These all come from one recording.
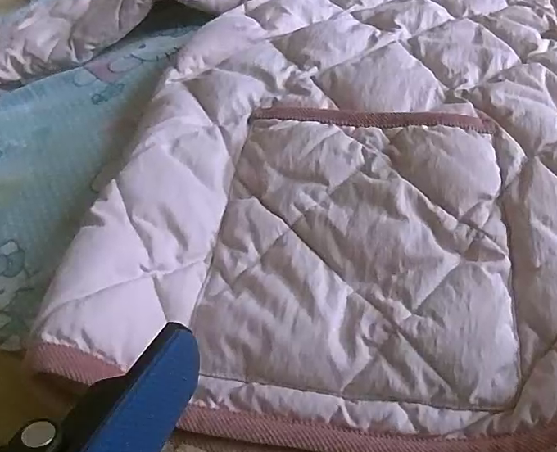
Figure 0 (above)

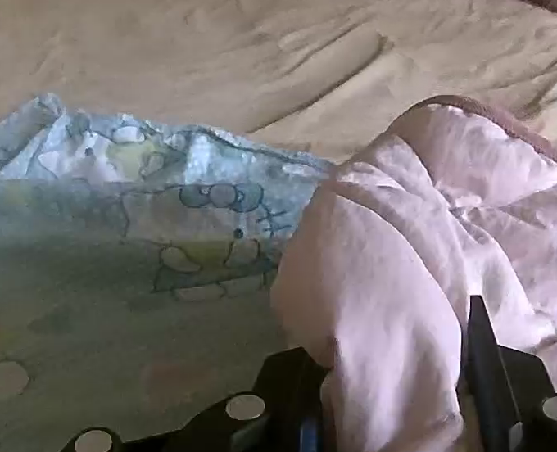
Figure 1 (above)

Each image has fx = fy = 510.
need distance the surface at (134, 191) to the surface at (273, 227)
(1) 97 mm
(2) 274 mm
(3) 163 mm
1
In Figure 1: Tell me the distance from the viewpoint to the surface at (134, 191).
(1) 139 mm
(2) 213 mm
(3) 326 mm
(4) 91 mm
3
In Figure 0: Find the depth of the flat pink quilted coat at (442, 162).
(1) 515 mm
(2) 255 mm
2
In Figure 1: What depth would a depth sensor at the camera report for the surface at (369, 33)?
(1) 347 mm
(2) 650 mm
2
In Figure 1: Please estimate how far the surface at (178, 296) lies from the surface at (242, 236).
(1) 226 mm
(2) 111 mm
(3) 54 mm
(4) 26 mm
3
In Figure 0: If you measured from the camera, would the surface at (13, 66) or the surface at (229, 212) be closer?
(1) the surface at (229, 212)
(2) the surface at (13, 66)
1
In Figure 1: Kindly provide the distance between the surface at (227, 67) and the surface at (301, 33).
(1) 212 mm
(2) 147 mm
2
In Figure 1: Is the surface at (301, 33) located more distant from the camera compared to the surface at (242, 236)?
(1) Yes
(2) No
1
